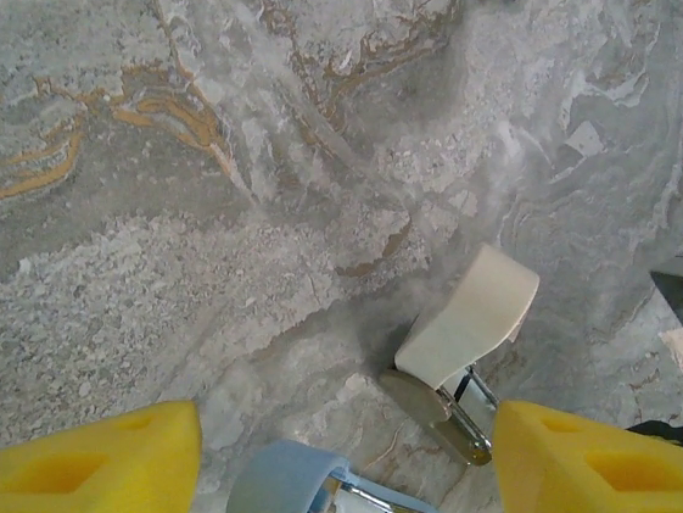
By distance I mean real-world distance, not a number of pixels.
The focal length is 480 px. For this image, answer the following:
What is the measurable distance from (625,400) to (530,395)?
84 millimetres

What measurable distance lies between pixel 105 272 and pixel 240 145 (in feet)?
0.178

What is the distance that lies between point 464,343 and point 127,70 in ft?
0.379

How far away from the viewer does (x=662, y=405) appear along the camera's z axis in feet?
0.923

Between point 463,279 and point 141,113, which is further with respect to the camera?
point 141,113

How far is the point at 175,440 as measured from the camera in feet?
0.267

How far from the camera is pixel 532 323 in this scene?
21.9 cm

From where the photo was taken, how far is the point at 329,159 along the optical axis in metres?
0.165

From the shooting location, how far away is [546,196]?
0.773 feet

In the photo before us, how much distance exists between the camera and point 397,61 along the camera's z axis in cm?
18.8

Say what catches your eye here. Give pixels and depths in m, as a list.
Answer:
- beige stapler [468,321]: 0.108 m
- marbled table [188,138]: 0.138 m

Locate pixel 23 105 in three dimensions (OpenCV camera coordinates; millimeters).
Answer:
(-78, -37, 116)

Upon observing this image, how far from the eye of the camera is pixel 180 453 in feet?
0.277

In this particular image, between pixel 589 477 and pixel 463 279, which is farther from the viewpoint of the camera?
pixel 463 279

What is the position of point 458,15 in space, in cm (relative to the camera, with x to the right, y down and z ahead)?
(5.3, -10.8, 21.2)

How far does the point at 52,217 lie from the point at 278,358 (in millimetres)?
73

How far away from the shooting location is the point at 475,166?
0.208m

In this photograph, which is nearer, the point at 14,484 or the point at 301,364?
the point at 14,484
